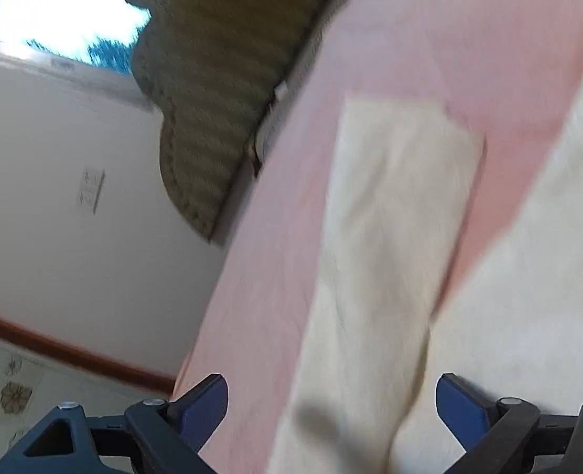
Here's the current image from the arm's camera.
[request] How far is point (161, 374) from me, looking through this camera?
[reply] 172.3 centimeters.
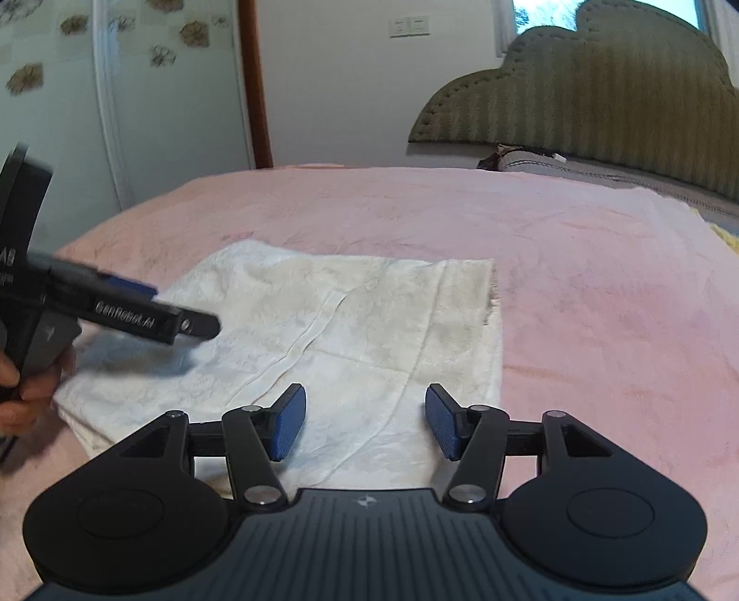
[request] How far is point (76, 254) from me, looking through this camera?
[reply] 49.5 centimeters.
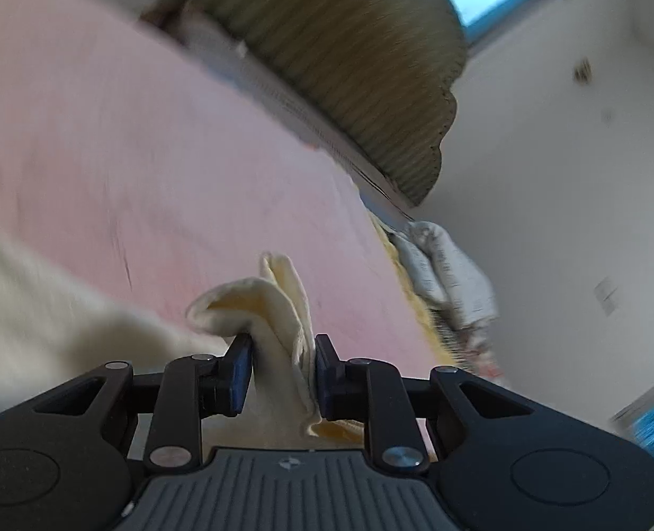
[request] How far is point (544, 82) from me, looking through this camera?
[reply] 199.0 centimeters.
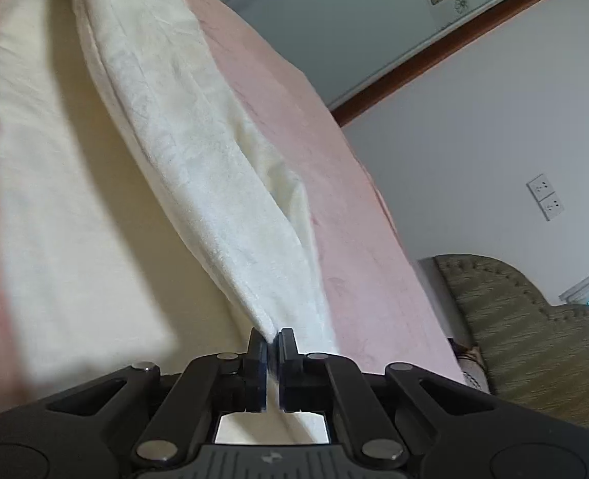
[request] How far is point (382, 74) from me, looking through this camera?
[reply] 157.2 centimeters.
